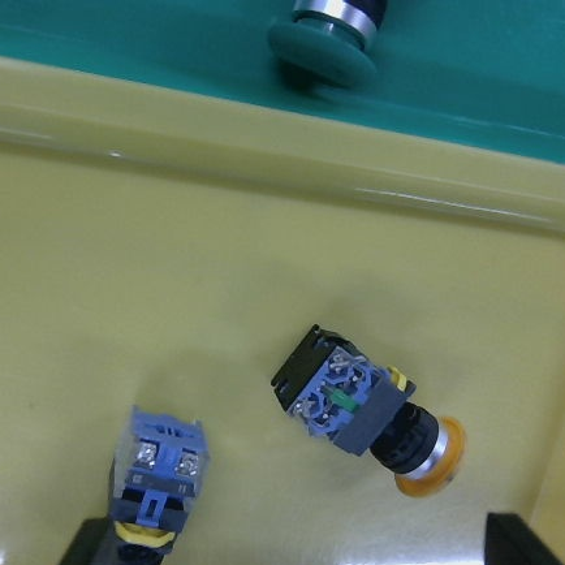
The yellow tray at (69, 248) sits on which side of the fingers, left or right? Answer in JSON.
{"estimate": "left"}
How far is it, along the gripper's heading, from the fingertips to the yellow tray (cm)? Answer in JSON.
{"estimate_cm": 6.8}
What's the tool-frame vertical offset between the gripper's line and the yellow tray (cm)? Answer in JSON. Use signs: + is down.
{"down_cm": -7.7}
